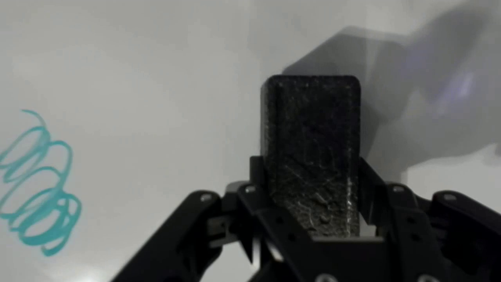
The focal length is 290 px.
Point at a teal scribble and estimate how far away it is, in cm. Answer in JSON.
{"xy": [51, 200], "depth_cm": 19.3}
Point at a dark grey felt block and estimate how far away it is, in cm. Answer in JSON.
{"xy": [310, 137], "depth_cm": 14.0}
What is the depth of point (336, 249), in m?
0.091
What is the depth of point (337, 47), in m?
0.163
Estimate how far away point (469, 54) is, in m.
0.155
